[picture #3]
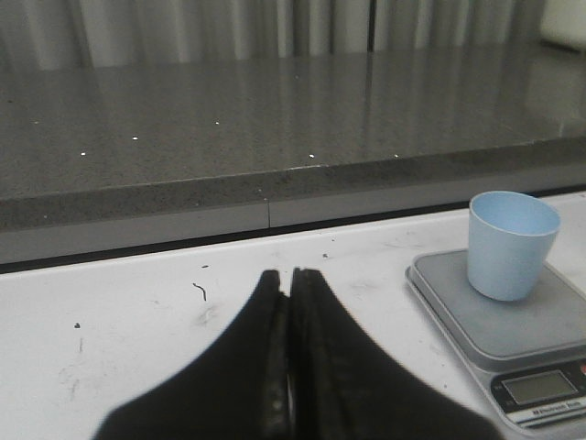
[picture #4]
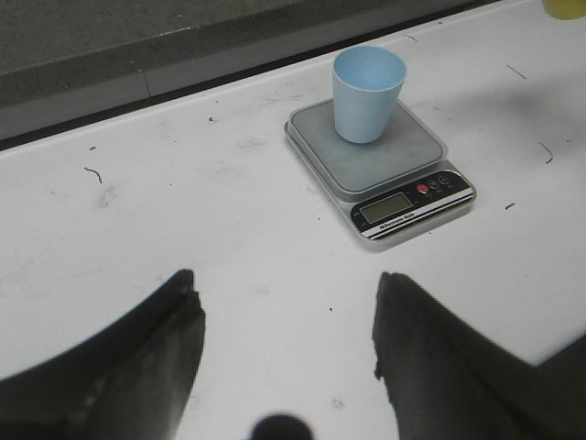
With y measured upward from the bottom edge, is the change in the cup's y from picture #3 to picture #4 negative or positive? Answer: positive
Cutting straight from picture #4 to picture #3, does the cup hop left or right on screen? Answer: right
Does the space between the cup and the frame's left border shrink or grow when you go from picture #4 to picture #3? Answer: grow
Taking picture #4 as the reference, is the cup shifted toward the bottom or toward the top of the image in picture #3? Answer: toward the bottom
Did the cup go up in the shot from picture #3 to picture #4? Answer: yes
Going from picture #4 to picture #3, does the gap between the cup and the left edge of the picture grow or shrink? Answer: grow
